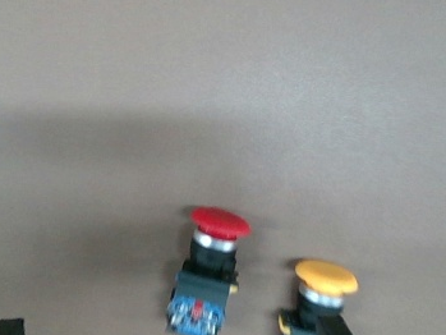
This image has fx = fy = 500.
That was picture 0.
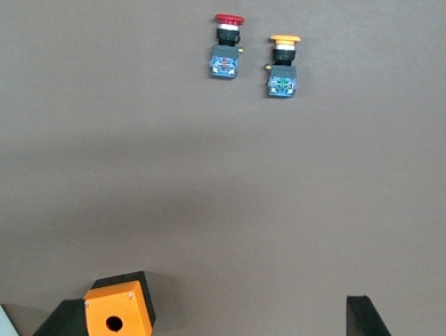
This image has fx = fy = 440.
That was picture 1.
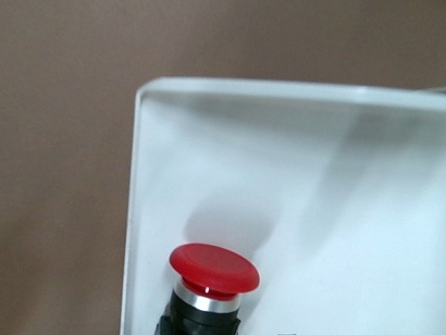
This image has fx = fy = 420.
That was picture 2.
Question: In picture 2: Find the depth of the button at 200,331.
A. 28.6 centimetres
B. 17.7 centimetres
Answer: B

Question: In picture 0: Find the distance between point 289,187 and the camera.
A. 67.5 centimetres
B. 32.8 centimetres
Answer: B

